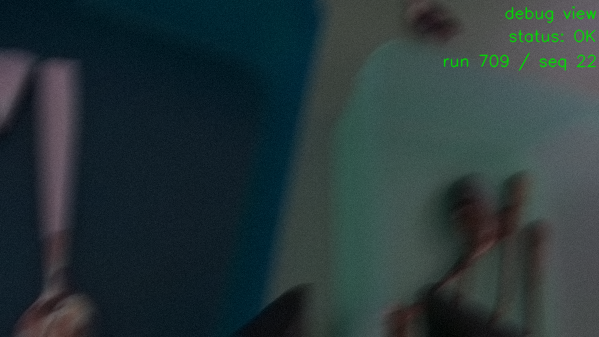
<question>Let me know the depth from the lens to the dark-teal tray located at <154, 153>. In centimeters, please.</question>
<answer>24.3 cm</answer>
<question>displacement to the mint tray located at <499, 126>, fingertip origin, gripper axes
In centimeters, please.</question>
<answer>10.7 cm right, 1.7 cm up, 22.6 cm forward</answer>
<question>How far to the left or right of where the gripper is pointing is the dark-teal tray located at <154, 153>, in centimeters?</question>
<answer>10.6 cm left</answer>
